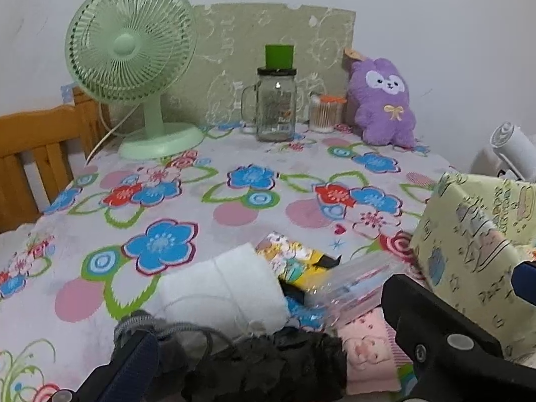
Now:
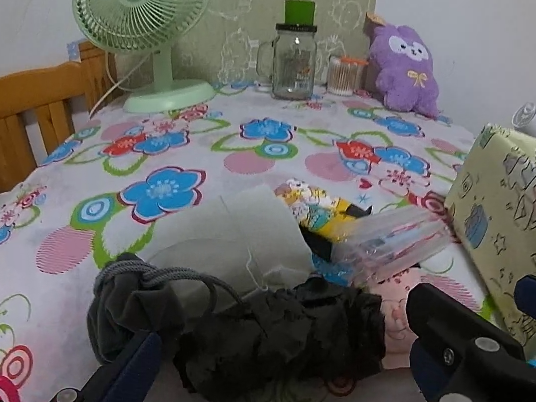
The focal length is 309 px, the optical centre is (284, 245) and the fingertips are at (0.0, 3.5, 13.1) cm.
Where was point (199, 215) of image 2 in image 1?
[194, 274]
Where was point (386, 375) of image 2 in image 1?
[350, 398]
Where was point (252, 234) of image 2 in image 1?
[239, 290]
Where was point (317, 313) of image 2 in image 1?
[289, 355]
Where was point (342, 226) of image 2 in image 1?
[314, 278]
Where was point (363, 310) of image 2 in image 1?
[327, 350]
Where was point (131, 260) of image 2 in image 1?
[143, 315]
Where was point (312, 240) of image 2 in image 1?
[289, 290]
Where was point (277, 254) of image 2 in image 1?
[259, 306]
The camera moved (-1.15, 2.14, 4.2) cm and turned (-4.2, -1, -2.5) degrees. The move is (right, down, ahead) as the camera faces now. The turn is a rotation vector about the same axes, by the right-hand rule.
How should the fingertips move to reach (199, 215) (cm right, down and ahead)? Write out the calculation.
In image 1: (194, 274)
Lens distortion: too large to triangulate
Estimated depth ≈ 19.4 cm
Right of the camera ≈ -5.5 cm
Down from the camera ≈ -2.0 cm
Offset = (right, down, depth) - fingertips = (-5.5, -2.0, 19.4) - (0.0, 3.5, 13.1) = (-5.5, -5.5, 6.3) cm
Between the fingers? no
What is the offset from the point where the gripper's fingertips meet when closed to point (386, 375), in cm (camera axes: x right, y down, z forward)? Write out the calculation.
In image 1: (350, 398)
Lens distortion: too large to triangulate
Estimated depth ≈ 15.1 cm
Right of the camera ≈ 5.5 cm
Down from the camera ≈ 7.0 cm
Offset = (right, down, depth) - fingertips = (5.5, 7.0, 15.1) - (0.0, 3.5, 13.1) = (5.5, 3.5, 2.0) cm
Between the fingers? no
